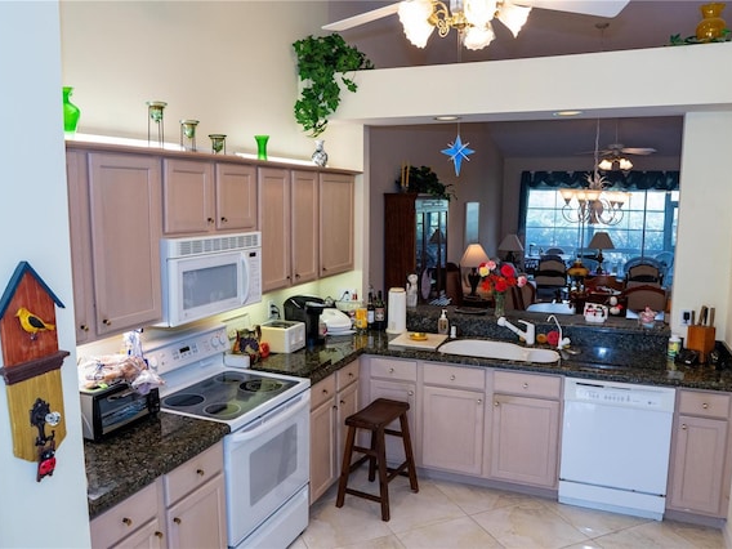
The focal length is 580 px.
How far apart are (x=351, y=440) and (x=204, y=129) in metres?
2.02

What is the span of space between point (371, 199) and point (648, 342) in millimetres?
2989

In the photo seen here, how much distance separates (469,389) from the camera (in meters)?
3.71

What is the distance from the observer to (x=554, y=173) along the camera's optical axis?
11196 mm

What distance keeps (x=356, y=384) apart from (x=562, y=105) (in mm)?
2188

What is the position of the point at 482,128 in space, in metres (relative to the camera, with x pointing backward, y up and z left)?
(-9.73, 2.44, -1.95)

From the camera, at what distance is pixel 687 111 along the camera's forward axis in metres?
3.46

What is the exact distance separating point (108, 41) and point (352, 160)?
2.11 metres

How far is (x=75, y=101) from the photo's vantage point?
2.52m

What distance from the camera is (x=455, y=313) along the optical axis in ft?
14.2

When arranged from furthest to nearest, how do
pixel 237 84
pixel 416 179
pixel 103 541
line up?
pixel 416 179 > pixel 237 84 > pixel 103 541

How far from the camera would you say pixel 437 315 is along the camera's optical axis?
4329 millimetres

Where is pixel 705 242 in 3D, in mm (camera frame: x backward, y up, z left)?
(-3589, 194, -2088)

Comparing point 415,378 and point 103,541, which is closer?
point 103,541

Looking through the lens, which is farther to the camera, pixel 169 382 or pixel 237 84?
pixel 237 84

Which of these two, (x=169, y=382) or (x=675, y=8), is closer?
(x=169, y=382)

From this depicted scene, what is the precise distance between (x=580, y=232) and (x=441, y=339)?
26.5 ft

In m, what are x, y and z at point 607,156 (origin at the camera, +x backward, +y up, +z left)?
(-7.17, 1.45, -2.97)

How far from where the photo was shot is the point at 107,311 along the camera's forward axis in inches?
92.2

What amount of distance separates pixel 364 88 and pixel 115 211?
2.18 m

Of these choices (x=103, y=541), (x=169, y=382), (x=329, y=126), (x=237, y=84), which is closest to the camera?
(x=103, y=541)

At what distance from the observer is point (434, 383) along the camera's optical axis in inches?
149

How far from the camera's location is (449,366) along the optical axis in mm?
3739
